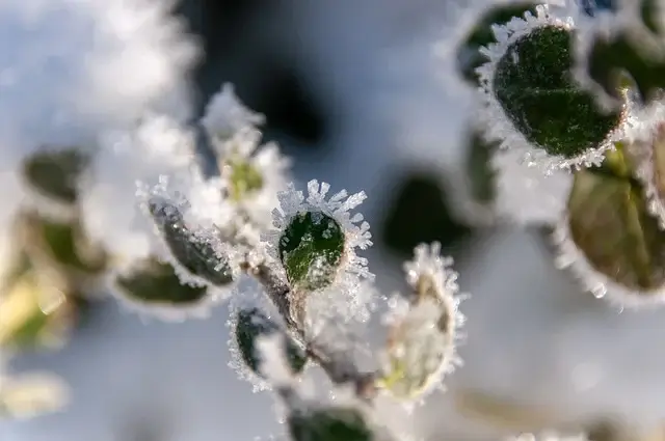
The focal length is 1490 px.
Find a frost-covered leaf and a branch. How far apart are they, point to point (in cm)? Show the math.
Frost-covered leaf: pixel (423, 326), depth ≈ 16.5 cm
Branch: pixel (312, 348), depth ≈ 15.6 cm
Gap in the image plane ≈ 1.2 cm
Depth gap = 16.5 − 15.6 = 0.9 cm
Total distance = √(gap in the image plane² + depth gap²) = √(1.2² + 0.9²) = 1.5 cm
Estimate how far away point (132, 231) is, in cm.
20.6
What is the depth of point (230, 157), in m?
0.176
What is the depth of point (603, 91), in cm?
15.4
